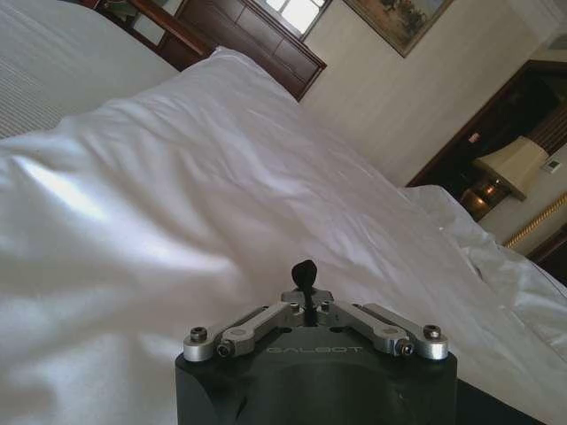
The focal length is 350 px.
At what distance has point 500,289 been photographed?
1060mm

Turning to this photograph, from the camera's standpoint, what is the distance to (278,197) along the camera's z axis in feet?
1.405

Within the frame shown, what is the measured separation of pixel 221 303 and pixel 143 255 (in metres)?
0.054

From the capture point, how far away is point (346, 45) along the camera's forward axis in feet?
10.408

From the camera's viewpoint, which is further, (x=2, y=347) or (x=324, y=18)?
(x=324, y=18)

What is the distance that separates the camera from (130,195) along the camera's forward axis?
23.7cm

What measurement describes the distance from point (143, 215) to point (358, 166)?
88.5cm

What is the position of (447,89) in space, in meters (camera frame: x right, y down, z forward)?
(1.577, -1.253, 3.382)

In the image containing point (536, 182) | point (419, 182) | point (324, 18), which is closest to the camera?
point (536, 182)

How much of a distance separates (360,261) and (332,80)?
319.3 cm

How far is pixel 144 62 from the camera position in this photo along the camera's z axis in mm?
1141

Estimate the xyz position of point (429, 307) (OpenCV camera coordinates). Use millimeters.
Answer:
(211, 132, 513)

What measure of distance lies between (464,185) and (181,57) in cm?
295.4

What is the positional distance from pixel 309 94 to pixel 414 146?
1.223m

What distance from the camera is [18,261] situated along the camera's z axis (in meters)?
0.155

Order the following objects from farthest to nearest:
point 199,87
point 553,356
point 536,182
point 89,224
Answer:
point 536,182 → point 553,356 → point 199,87 → point 89,224

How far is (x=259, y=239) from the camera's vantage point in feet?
0.957

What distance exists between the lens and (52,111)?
1.874 ft

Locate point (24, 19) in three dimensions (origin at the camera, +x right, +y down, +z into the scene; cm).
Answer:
(-58.0, -44.2, 76.9)

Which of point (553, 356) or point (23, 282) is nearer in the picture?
point (23, 282)

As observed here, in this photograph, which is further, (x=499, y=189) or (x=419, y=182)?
(x=419, y=182)

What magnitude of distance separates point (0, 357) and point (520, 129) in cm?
407.1

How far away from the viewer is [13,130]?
1.552 feet
